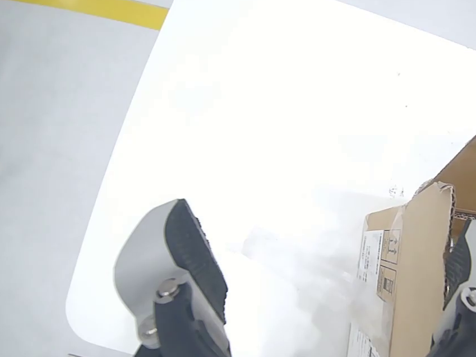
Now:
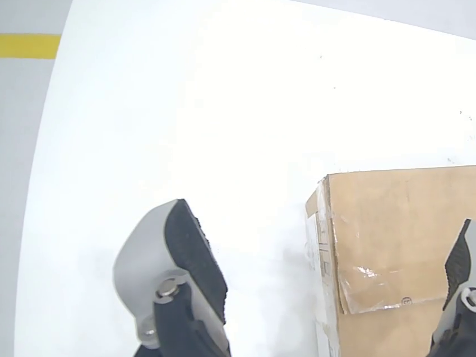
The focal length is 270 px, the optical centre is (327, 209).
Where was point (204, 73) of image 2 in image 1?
[289, 72]
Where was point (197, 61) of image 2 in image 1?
[285, 59]
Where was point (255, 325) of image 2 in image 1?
[288, 317]
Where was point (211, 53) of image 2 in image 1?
[300, 54]
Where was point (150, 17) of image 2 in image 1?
[250, 10]
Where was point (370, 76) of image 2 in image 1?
[446, 101]
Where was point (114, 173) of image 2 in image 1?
[192, 149]
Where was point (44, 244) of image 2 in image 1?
[118, 200]
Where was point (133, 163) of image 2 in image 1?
[210, 144]
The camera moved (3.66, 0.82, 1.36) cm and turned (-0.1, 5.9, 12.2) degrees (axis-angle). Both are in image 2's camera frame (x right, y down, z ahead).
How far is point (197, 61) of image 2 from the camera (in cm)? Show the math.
In image 1: (285, 59)
Lens distortion: too large to triangulate
Depth by eye ~ 37.3 cm
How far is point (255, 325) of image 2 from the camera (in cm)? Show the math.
In image 1: (288, 317)
Lens distortion: small
Without the rotation = (288, 317) rotated by (0.1, -5.9, -12.2) degrees = (284, 327)
Shift in x = 284 - 255 = 29 px
Pixels from centre = 284 - 327 = -43 px
Depth = (focal length * move right - pixels from centre * move ahead) / shift = (270 * 3.66 - (-43) * 1.36) / 29 = (988.2 - (-58.48)) / 29 = 1046.68 / 29 = 36.1 cm
